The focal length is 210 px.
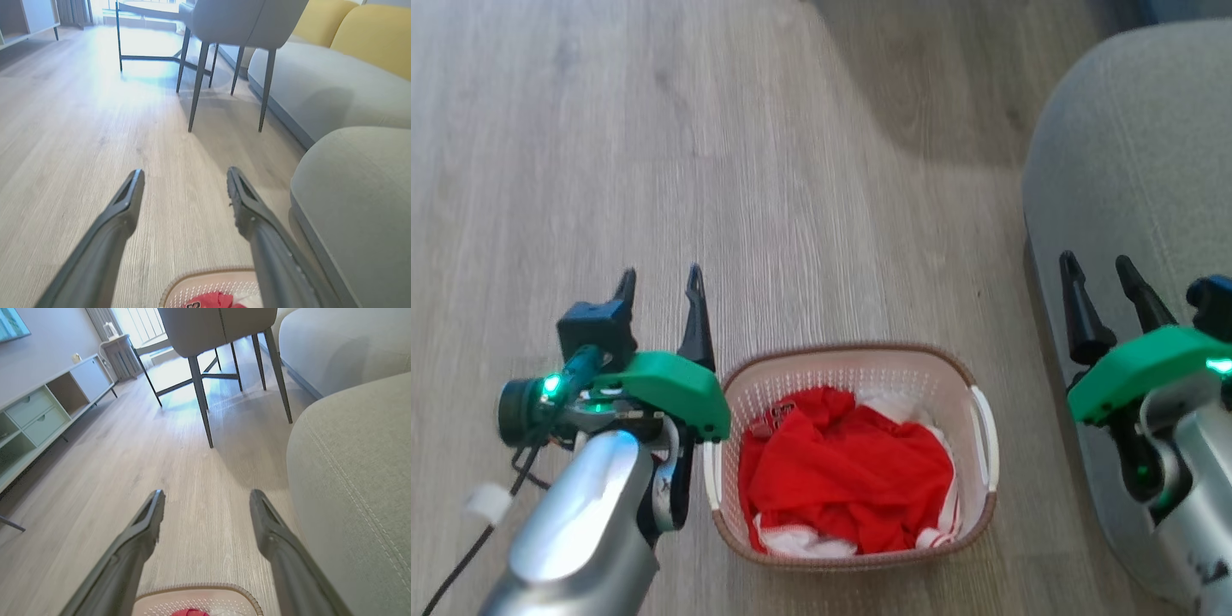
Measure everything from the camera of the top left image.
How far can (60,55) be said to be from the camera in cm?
164.4

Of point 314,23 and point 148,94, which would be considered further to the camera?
point 314,23

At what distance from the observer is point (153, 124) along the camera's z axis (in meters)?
1.048

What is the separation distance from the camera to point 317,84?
3.078 ft

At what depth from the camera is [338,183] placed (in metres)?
0.497

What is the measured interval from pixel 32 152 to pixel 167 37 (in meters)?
2.256

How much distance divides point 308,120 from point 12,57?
7.103 feet

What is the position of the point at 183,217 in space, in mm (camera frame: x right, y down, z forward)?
(-71, 200, 662)

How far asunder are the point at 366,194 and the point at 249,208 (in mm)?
478

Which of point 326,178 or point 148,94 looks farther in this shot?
point 148,94

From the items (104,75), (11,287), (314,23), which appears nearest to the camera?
(11,287)

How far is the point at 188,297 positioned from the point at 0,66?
195.4 cm

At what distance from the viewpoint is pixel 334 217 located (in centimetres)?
50.1

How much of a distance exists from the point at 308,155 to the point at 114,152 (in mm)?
711

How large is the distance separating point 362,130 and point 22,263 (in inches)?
36.15

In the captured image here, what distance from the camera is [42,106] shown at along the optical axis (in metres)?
1.028

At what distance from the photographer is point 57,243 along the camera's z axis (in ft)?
1.766

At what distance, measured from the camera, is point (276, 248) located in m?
0.064

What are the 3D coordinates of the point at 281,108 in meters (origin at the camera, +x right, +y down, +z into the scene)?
(0.422, -0.259, 1.185)

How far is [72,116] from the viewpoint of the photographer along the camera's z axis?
100.8 centimetres

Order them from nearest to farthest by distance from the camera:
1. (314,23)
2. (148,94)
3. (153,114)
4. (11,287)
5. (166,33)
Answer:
1. (11,287)
2. (153,114)
3. (148,94)
4. (314,23)
5. (166,33)

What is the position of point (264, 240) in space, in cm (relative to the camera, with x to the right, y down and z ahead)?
(1.9, 2.7, 6.8)

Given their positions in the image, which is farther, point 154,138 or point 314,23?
point 314,23
